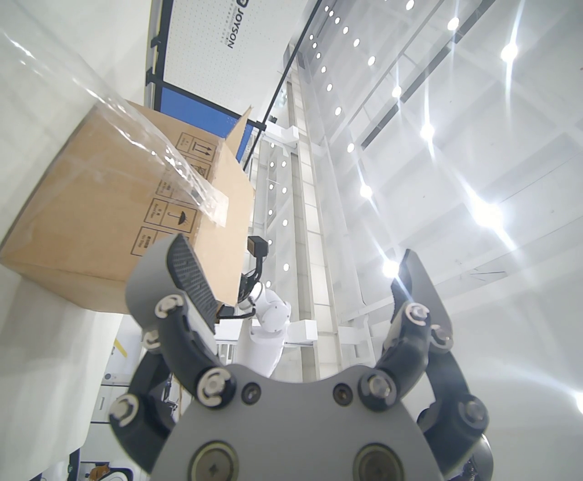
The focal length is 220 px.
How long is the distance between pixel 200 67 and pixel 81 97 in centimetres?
222.6

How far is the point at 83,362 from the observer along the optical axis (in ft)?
1.404

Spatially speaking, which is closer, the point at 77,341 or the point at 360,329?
the point at 77,341

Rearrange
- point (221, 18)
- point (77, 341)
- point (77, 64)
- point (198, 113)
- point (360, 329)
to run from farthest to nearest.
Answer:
point (360, 329) → point (198, 113) → point (221, 18) → point (77, 341) → point (77, 64)

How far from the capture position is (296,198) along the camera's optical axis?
1008.5 centimetres

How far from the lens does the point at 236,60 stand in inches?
72.06

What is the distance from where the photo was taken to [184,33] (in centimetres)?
165.6

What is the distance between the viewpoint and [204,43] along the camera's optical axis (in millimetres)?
1724

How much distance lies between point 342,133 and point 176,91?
309.80 inches

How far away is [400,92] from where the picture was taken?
6.585 m

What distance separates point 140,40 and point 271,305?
538mm

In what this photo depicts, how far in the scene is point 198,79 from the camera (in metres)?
1.935

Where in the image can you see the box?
(99, 214)

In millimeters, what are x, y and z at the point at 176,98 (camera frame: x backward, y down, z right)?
(-2058, -1392, -1182)

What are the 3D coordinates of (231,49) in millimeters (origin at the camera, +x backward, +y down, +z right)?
(-1768, -1621, -565)

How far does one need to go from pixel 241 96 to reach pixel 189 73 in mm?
482

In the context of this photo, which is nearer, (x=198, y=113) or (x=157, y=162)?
(x=157, y=162)

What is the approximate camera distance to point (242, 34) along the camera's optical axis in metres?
1.688
